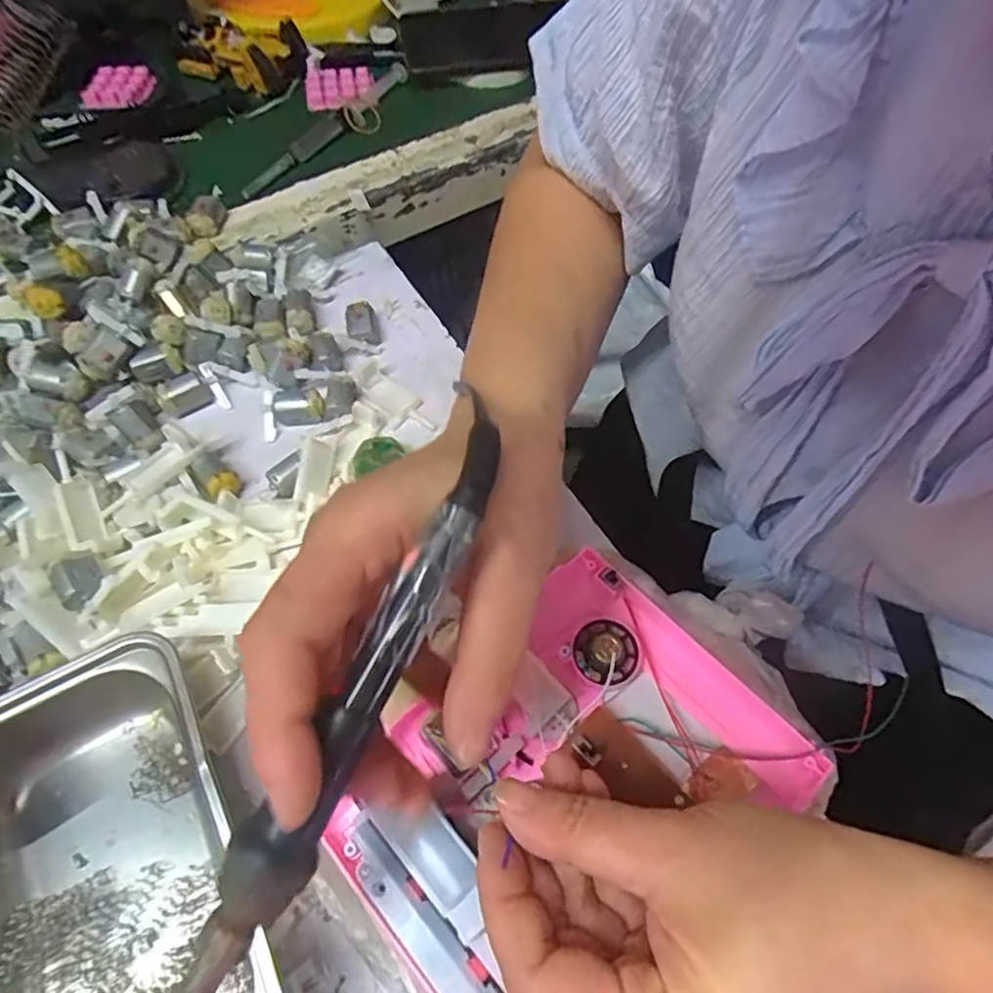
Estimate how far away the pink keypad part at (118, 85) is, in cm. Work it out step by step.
Opposite edges: (81, 90), (157, 87)
Real size ≈ 6.6 cm
Apparent size = √((157 - 81)² + (90 - 87)²) = 76 px
Focal length ≈ 620 px
Distance = focal length · real size / apparent size = 620 · 6.6 / 76 = 53.8 cm
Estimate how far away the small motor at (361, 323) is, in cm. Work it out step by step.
Opposite edges: (363, 301), (363, 343)
Real size ≈ 2.8 cm
Apparent size = 343 - 301 = 42 px
Distance = focal length · real size / apparent size = 620 · 2.8 / 42 = 41.3 cm
